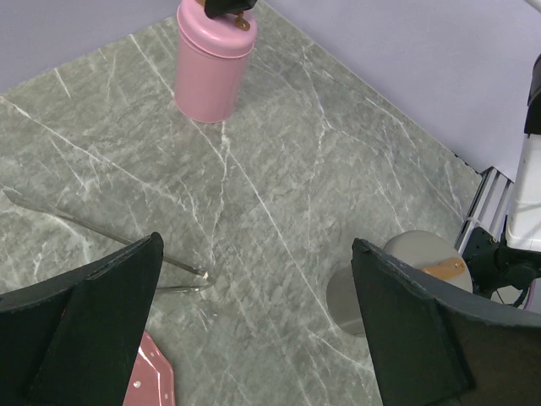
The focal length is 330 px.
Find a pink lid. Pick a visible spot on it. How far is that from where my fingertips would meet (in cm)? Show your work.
Where the fingertips would meet: pixel (256, 244), depth ~ 14.9 cm
Pink lid: pixel (216, 35), depth ~ 42.4 cm
Forward = object depth - fingertip depth = 42.4 - 14.9 = 27.5 cm
Right of the fingertips ~ -6.2 cm
Down from the fingertips ~ -23.6 cm
Straight-line distance = sqrt(forward**2 + right**2 + down**2) = sqrt(27.5**2 + (-6.2)**2 + (-23.6)**2) = 36.8 cm
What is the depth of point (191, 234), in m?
0.469
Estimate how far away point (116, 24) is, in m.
0.567
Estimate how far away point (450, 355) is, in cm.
6.8
